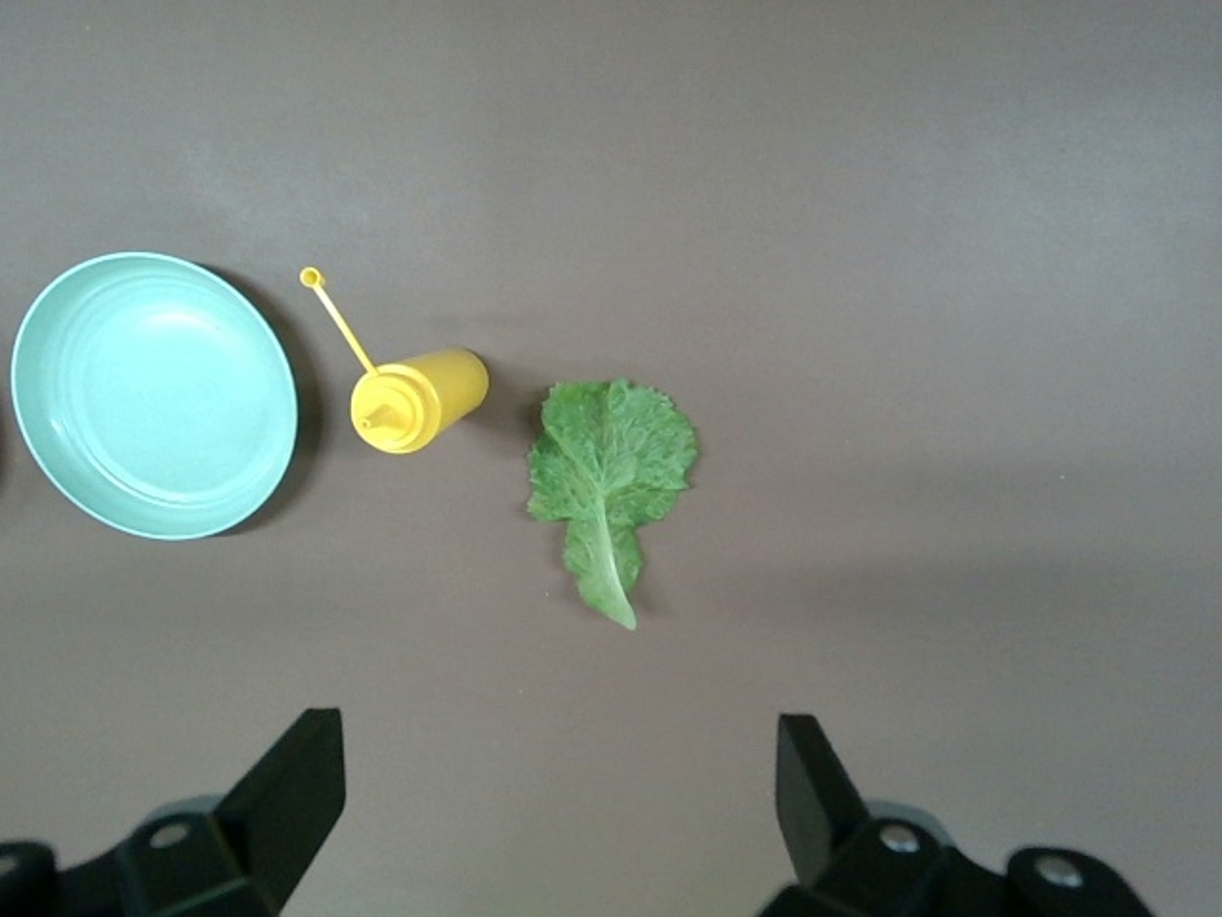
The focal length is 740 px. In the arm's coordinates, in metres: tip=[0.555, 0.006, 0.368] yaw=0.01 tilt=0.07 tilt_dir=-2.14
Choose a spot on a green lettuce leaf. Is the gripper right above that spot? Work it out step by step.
Green lettuce leaf: pixel (613, 457)
Where the gripper would land: (614, 460)
Gap right in the image ≈ 0.000 m
Gap up in the image ≈ 0.002 m
Image right, in the arm's axes = (cos(yaw), sin(yaw)) = (cos(0.01), sin(0.01)) = (1.000, 0.010)
Image up, in the arm's axes = (-sin(yaw), cos(yaw)) = (-0.010, 1.000)
Move = gap right × image right + gap up × image up = 0.000 × (1.000, 0.010) + 0.002 × (-0.010, 1.000) = (0.000, 0.002) m
New position = tip + move = (0.555, 0.006) + (0.000, 0.002) = (0.555, 0.008) m
Distance to move = √(0.000² + 0.002²) = 0.002 m
Lined up (within 0.02 m)? 0.002 < 0.02, so yes
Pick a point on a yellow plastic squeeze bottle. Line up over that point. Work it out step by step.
Yellow plastic squeeze bottle: pixel (409, 400)
Where the gripper would land: (614, 460)
Gap right in the image ≈ -0.098 m
Gap up in the image ≈ 0.054 m
Image right, in the arm's axes = (cos(yaw), sin(yaw)) = (cos(0.01), sin(0.01)) = (1.000, 0.010)
Image up, in the arm's axes = (-sin(yaw), cos(yaw)) = (-0.010, 1.000)
Move = gap right × image right + gap up × image up = -0.098 × (1.000, 0.010) + 0.054 × (-0.010, 1.000) = (-0.099, 0.053) m
New position = tip + move = (0.555, 0.006) + (-0.099, 0.053) = (0.456, 0.059) m
Distance to move = √((-0.099)² + 0.053²) = 0.112 m
Lined up to begin with (within 0.02 m)? 0.112 ≥ 0.02, so no
